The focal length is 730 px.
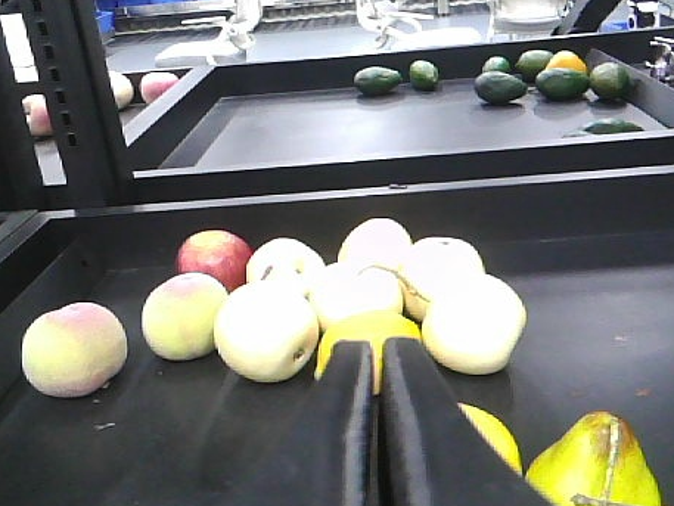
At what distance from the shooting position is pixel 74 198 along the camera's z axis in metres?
0.87

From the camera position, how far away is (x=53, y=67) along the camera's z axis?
2.626ft

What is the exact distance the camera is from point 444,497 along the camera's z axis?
0.07 metres

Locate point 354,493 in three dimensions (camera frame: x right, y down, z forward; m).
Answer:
(0.002, 0.024, 0.076)

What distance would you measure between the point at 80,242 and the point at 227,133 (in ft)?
1.73

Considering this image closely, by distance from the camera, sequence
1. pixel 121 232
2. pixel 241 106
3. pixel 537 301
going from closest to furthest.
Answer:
pixel 537 301 → pixel 121 232 → pixel 241 106

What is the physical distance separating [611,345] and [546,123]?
0.67 meters

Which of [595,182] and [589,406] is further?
[595,182]

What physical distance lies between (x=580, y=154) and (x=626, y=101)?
1.555 ft

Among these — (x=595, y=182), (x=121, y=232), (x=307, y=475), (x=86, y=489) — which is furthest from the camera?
(x=121, y=232)

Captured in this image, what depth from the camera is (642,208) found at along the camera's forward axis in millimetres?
790

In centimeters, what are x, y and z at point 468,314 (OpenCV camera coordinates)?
(10.3, 4.9, 57.4)

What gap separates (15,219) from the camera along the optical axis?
2.829ft

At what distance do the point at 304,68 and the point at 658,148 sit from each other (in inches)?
34.91

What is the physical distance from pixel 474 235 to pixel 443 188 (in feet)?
0.22

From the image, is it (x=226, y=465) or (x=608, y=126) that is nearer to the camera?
(x=226, y=465)

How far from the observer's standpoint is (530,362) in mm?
610

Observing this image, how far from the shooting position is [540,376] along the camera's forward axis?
58.9 cm

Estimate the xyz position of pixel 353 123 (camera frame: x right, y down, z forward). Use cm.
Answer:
(2.8, -23.6, 131.7)

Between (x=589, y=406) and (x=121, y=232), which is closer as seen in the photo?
(x=589, y=406)

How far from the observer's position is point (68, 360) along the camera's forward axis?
0.61 metres

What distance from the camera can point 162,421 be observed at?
1.967ft

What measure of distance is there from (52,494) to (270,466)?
518mm
